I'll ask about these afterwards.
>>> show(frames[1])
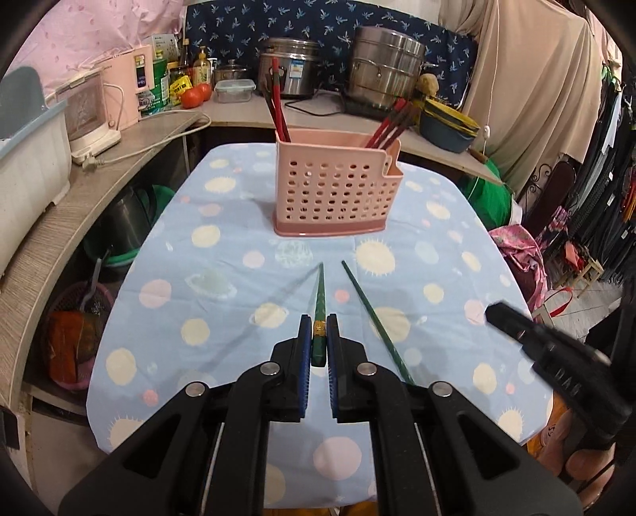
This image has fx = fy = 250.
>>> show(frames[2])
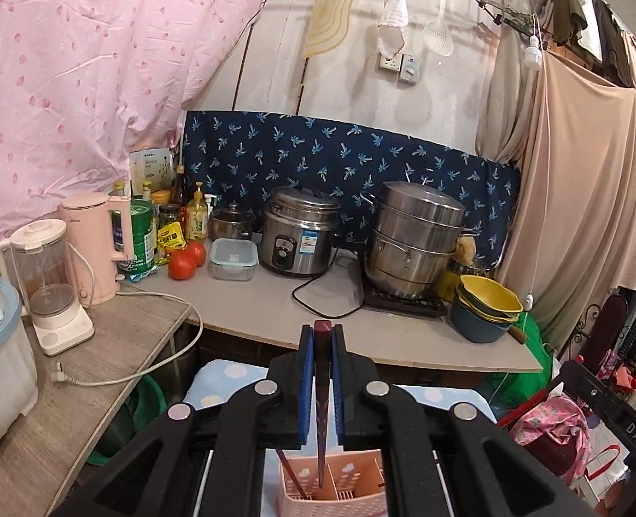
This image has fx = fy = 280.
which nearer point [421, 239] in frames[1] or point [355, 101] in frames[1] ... point [421, 239] in frames[1]
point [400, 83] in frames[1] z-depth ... 66.9cm
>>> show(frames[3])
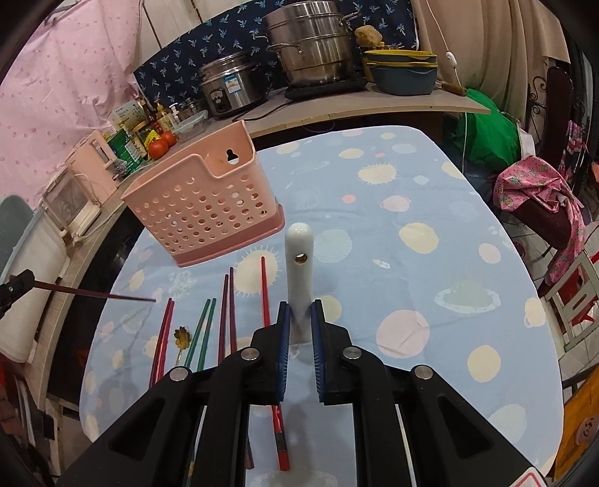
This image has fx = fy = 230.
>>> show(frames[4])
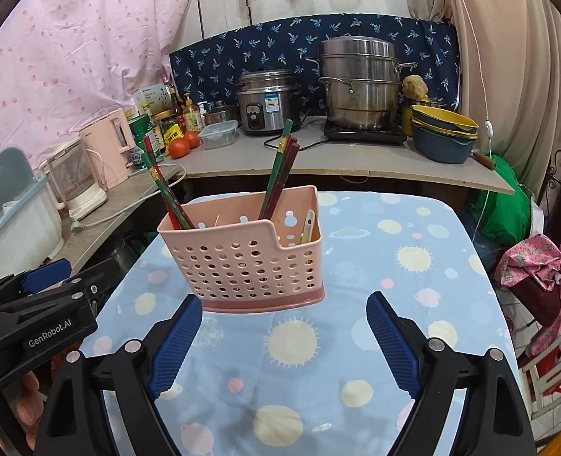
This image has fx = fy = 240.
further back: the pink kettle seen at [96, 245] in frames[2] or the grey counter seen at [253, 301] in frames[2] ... the grey counter
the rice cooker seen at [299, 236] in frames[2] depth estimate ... 85.4cm
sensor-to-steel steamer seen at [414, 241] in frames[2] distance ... 75.4cm
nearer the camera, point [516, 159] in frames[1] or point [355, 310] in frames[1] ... point [355, 310] in frames[1]
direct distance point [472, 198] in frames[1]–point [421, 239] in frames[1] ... 72.7cm
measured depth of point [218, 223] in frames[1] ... 36.0cm
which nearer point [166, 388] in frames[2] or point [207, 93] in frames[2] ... point [166, 388] in frames[2]
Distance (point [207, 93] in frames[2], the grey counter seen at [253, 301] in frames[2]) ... 95.5cm
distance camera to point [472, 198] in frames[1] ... 89.1cm
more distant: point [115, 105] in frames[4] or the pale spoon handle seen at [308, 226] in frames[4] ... point [115, 105] in frames[4]
